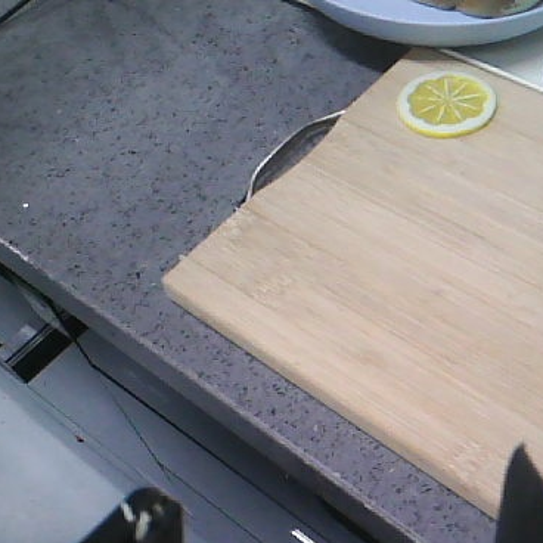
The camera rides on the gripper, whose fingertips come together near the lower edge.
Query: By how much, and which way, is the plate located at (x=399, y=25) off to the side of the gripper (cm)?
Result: Right: 4.3 centimetres.
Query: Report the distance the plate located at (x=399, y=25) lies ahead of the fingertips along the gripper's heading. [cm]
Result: 39.2 centimetres.
